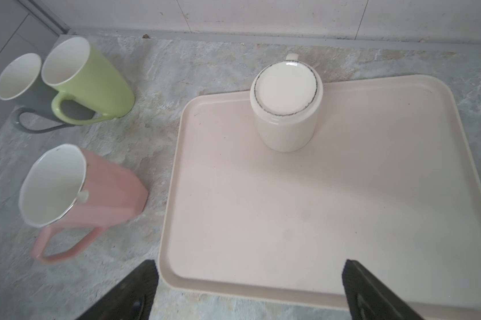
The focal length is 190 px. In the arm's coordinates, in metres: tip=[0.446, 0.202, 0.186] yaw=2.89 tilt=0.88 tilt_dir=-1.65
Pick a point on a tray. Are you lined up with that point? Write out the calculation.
Tray: at (355, 214)
Where the gripper would land if it went straight down: (277, 254)
Gap right in the picture ≈ 0.101 m
Gap up in the picture ≈ 0.045 m
Picture right, in the arm's axes = (cos(yaw), sin(yaw)) = (cos(2.89), sin(2.89)) = (-0.969, 0.249)
Picture up, in the arm's axes = (-sin(yaw), cos(yaw)) = (-0.249, -0.969)
Move = gap right * picture right + gap up * picture up = 0.101 * (-0.969, 0.249) + 0.045 * (-0.249, -0.969) = (-0.109, -0.018) m
Goal = tip + move = (0.446, 0.202) + (-0.109, -0.018) = (0.337, 0.184) m
Length of the move = sqrt((-0.109)^2 + (-0.018)^2) = 0.110 m
Lined up (within 0.02 m)? 0.110 >= 0.02, so no
